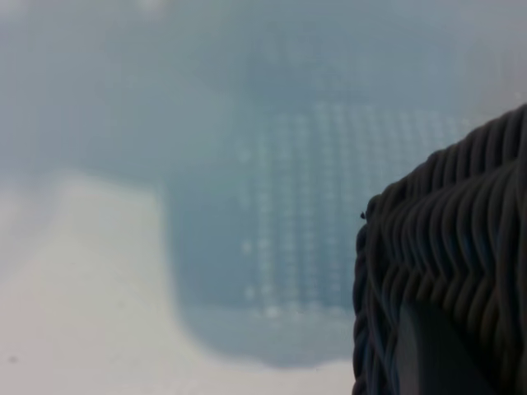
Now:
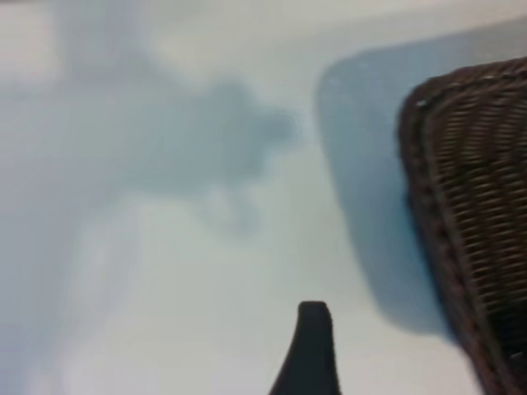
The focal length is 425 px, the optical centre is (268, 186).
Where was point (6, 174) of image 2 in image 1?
out of view
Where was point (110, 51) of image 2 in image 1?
out of view
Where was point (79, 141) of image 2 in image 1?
out of view
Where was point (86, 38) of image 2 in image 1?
out of view
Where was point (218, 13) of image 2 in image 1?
out of view
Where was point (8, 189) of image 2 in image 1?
out of view
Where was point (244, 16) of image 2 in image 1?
out of view
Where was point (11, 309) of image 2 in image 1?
out of view
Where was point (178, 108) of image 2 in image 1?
out of view
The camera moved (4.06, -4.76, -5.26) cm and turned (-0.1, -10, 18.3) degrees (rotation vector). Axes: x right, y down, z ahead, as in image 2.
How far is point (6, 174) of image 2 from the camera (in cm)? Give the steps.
In image 1: out of view, so can't triangulate
Depth ~ 26.0 cm
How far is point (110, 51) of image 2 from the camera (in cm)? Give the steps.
In image 1: out of view, so can't triangulate
Depth ~ 27.5 cm
